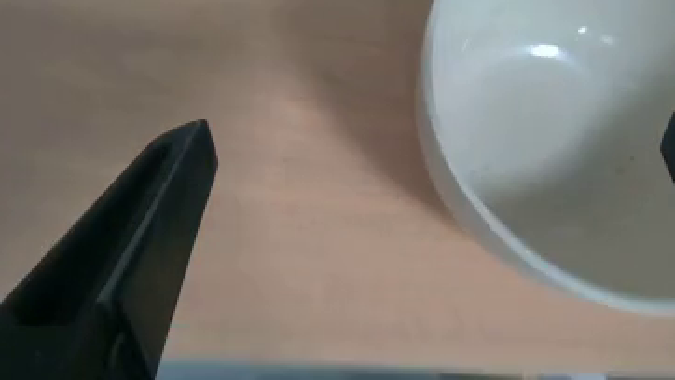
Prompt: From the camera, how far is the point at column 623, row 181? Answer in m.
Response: About 0.232 m

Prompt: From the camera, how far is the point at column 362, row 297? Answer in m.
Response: About 0.205 m

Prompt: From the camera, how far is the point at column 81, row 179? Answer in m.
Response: About 0.200 m

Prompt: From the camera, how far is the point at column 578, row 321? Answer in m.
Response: About 0.216 m

